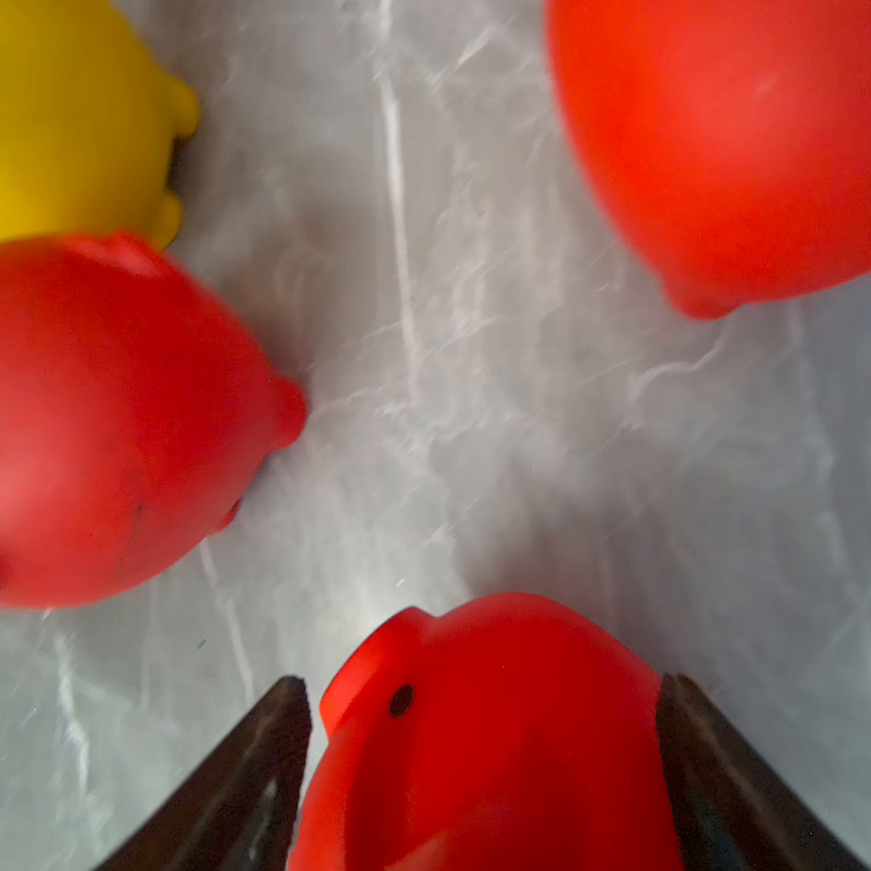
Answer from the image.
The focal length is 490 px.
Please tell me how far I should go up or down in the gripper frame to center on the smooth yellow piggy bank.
up: 0.100m
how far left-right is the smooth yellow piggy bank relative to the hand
left: 0.159m
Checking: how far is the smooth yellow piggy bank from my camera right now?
0.159m
